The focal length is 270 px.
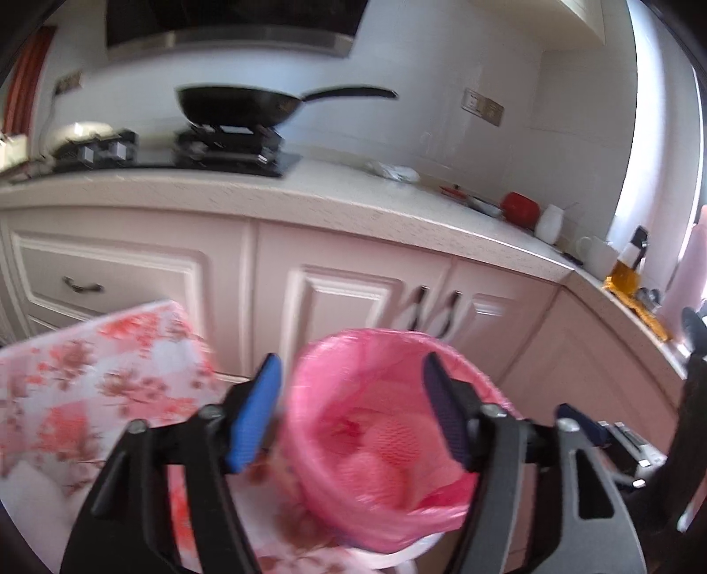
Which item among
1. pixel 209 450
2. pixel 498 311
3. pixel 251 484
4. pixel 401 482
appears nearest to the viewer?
pixel 209 450

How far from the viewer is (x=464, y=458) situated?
0.072m

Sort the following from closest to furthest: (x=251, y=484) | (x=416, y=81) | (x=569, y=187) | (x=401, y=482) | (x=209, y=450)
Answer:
(x=209, y=450) → (x=251, y=484) → (x=401, y=482) → (x=569, y=187) → (x=416, y=81)

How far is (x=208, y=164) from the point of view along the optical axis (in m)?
0.361

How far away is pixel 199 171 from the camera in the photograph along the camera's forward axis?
313mm

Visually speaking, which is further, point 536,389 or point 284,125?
point 284,125

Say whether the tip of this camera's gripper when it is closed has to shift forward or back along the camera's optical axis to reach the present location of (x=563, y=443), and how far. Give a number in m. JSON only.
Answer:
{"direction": "back", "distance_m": 0.071}

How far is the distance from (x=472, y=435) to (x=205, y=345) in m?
0.478

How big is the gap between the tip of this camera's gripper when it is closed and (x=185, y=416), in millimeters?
228

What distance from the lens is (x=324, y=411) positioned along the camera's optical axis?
1.137 feet

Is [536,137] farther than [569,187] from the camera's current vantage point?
Yes

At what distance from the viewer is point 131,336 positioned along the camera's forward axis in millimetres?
286

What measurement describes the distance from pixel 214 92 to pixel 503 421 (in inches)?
22.79

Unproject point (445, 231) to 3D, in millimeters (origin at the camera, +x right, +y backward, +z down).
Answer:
(123, -342, -78)

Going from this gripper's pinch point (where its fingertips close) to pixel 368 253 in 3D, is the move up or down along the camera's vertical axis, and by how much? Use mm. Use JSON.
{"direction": "up", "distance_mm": 87}

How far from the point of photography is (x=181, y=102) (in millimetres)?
373

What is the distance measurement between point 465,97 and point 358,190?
0.732 meters

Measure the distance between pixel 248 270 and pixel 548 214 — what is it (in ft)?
2.458

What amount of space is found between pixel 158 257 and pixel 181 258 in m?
0.045

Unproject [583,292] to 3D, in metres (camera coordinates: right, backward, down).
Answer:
(0.443, -0.382, 0.005)

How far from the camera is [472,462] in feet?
0.224

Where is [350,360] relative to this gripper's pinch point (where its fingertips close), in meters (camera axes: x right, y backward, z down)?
(-0.002, -0.198, 0.051)

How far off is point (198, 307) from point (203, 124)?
15.00 inches

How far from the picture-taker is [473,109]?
0.746 meters

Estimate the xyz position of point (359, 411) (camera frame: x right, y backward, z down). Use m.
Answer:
(0.011, -0.383, 0.183)

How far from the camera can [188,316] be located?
39.8cm

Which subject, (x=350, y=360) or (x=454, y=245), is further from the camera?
(x=454, y=245)
